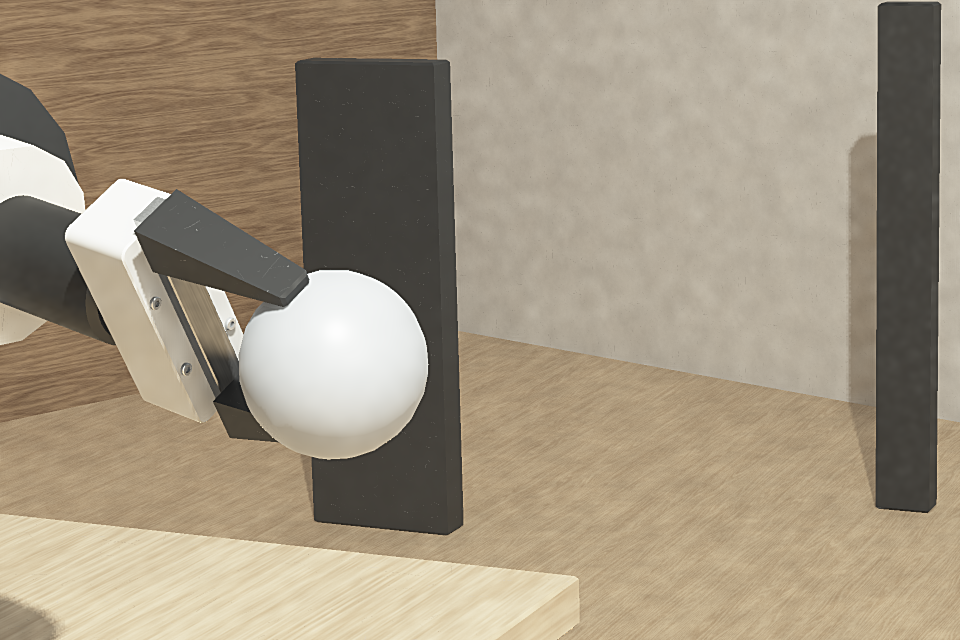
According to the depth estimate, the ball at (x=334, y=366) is 0.83 metres from the camera.
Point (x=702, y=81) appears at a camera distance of 4.60 metres.
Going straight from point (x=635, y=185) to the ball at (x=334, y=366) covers 3.96 metres.
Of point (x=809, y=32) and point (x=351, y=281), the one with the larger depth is point (x=809, y=32).
